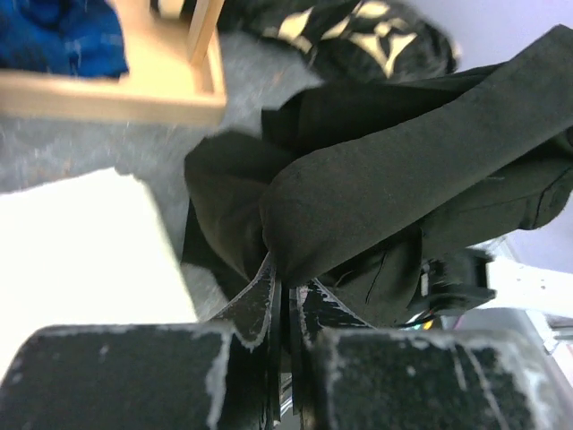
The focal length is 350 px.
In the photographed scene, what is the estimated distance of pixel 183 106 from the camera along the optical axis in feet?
1.477

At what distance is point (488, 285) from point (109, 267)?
0.441 m

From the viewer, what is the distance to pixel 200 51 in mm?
491

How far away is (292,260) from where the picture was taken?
106 mm

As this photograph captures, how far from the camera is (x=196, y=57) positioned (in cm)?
50.3

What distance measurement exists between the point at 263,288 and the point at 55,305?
0.333m

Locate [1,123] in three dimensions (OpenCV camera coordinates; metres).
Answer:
(-0.326, -0.102, 0.388)

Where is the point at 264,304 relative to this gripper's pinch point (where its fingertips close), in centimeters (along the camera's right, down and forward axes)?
(-0.5, 0.4, -5.8)

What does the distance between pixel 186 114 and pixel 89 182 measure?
0.154 m

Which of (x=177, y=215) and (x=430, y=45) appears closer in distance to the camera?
(x=177, y=215)

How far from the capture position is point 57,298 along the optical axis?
0.342 m

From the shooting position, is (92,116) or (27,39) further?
(92,116)

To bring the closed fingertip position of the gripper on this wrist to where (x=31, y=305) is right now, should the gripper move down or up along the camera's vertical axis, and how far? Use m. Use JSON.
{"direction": "down", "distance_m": 0.067}

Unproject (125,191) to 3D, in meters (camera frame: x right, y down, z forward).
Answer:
(-0.192, -0.027, 0.402)

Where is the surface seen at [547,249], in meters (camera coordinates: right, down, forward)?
(0.497, 0.068, 0.672)

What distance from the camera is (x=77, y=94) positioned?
1.281 ft

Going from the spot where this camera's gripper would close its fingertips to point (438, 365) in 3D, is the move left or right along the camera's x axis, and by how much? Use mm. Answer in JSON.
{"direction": "right", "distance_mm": 16}

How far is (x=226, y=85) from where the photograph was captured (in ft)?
1.785

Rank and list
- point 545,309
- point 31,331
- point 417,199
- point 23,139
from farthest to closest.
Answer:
point 545,309, point 23,139, point 31,331, point 417,199

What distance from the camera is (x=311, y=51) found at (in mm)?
618

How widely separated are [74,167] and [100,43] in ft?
0.528

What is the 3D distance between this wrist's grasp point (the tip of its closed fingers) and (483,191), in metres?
0.124

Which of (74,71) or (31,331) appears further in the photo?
(74,71)

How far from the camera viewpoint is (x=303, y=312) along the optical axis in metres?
0.086

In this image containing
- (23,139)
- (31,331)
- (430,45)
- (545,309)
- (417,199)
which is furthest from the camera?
(430,45)

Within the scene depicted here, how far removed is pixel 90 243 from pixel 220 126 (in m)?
0.241

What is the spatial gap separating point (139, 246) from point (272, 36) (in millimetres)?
399
